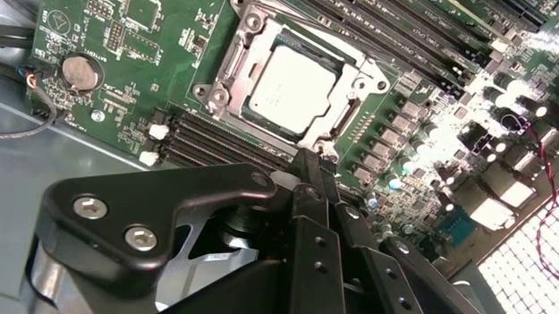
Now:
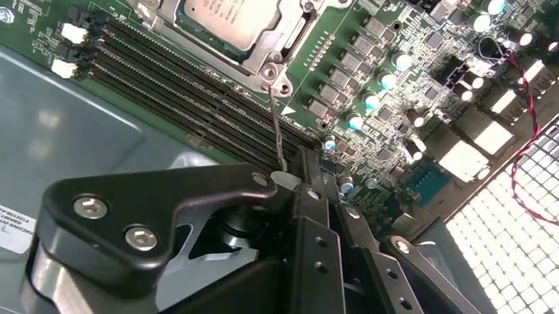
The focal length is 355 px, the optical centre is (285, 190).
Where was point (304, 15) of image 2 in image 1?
[349, 102]
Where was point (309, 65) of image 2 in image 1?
[352, 139]
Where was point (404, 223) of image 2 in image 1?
[440, 264]
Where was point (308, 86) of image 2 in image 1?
[352, 155]
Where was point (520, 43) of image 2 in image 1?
[537, 114]
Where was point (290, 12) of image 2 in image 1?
[337, 101]
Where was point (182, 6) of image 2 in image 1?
[247, 102]
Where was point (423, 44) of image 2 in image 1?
[451, 116]
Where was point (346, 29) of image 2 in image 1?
[384, 109]
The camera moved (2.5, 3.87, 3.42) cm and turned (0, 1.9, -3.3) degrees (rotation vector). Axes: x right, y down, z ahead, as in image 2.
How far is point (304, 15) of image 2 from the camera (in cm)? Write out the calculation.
Same point in image 1: (349, 102)
Lens distortion: small
Without the rotation = (349, 102) rotated by (0, -1.9, 3.3) degrees = (342, 106)
Disparity in y = 106 − 15 = 91 px
Pixels from centre = 106 − 190 = -84 px
Depth = (focal length × move down − pixels from centre × move ahead) ÷ disparity = (355 × 3.87 − (-84) × 3.42) ÷ 91 = (1373.85 − (-287.28)) ÷ 91 = 1661.13 ÷ 91 = 18.3 cm
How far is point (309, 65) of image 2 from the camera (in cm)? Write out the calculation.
Same point in image 1: (352, 139)
Lens distortion: small
Without the rotation = (352, 139) rotated by (0, -1.9, 3.3) degrees = (343, 143)
Disparity in y = 143 − 65 = 78 px
Pixels from centre = 143 − 190 = -47 px
Depth = (focal length × move down − pixels from centre × move ahead) ÷ disparity = (355 × 3.87 − (-47) × 3.42) ÷ 78 = (1373.85 − (-160.74)) ÷ 78 = 1534.59 ÷ 78 = 19.7 cm
